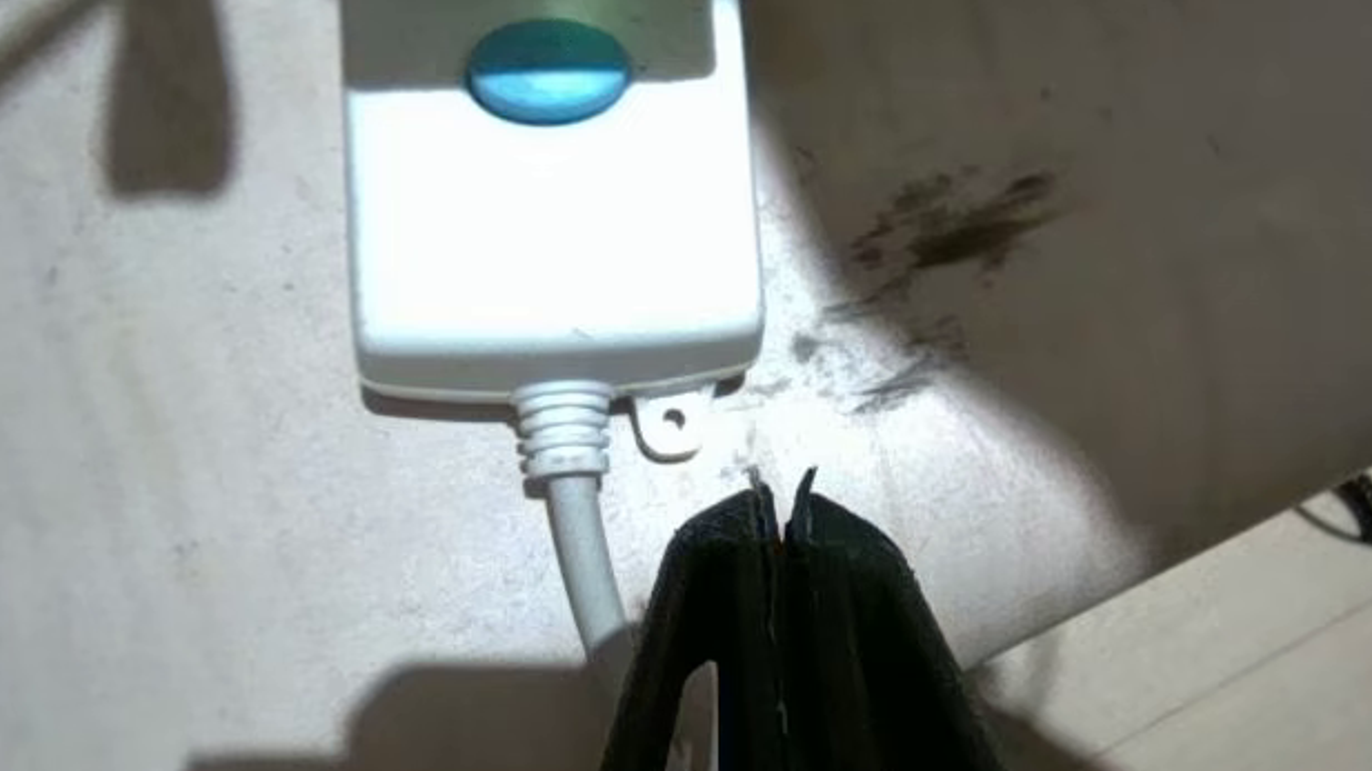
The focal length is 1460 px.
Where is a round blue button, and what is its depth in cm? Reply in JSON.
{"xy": [548, 72], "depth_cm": 18.6}
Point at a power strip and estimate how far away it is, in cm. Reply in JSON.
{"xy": [554, 194], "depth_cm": 19.1}
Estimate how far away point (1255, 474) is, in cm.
22.9
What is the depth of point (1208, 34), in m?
0.23
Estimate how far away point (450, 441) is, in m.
0.22
